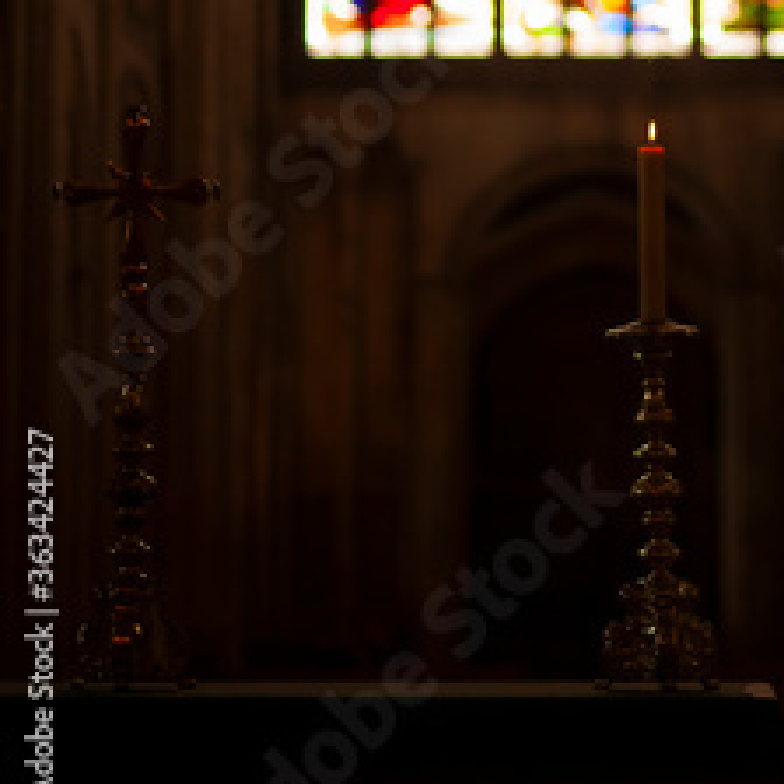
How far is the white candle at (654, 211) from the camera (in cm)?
632.0
